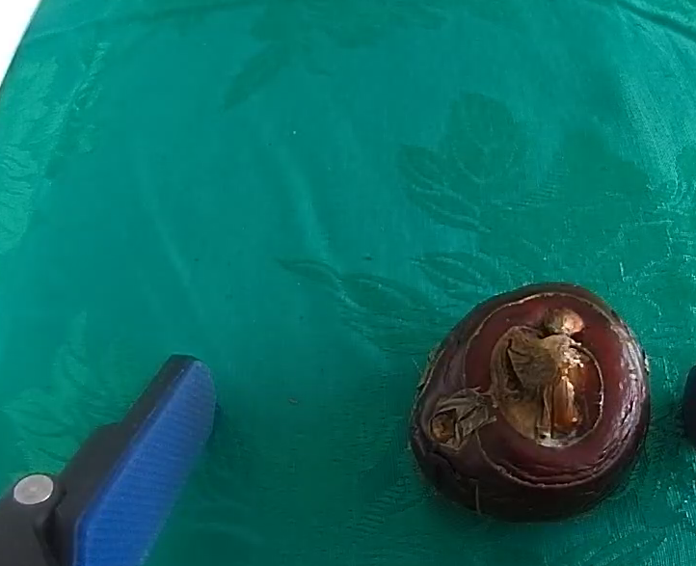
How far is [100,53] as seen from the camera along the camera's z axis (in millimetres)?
191

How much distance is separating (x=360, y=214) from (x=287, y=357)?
0.127 feet

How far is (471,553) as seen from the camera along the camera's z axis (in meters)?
0.102

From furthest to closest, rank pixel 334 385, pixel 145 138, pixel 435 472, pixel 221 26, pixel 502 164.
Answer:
pixel 221 26, pixel 145 138, pixel 502 164, pixel 334 385, pixel 435 472

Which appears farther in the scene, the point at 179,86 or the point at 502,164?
the point at 179,86

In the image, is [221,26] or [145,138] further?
[221,26]

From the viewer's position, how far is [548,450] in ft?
0.290

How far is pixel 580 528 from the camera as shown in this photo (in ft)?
0.328

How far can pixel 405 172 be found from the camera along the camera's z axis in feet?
0.477

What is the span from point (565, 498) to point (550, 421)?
0.013 meters

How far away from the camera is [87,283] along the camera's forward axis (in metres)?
0.143

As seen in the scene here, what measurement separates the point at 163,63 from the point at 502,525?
168 mm

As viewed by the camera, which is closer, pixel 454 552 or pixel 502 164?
pixel 454 552

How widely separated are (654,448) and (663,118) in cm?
9.2

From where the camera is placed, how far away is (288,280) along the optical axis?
0.136 meters

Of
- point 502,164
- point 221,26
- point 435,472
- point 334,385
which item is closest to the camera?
point 435,472

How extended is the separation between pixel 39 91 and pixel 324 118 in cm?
11.2

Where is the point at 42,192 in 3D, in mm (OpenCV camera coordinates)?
(-93, -24, 162)

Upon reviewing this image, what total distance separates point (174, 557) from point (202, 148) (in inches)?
4.16

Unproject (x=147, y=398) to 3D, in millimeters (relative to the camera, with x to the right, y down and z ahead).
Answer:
(-37, 22, 104)

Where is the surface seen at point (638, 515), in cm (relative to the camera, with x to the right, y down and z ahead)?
(5.3, 4.7, 9.8)

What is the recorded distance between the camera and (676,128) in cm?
14.0

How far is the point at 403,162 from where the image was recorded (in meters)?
0.147
